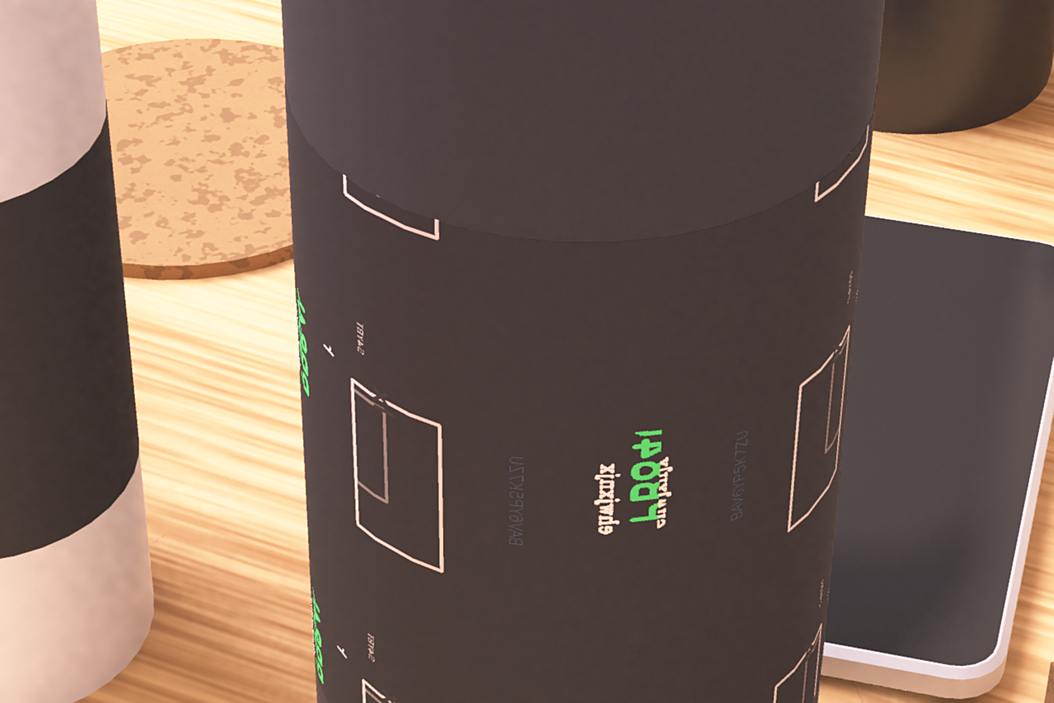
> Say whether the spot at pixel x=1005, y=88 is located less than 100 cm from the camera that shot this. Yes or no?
yes
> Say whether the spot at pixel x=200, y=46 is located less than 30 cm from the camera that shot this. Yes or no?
no
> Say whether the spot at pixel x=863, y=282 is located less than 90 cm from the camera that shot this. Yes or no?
yes
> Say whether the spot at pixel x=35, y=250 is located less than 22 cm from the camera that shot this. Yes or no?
no
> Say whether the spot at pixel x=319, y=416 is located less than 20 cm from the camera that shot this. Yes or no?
no
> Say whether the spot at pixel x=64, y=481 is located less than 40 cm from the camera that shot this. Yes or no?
no
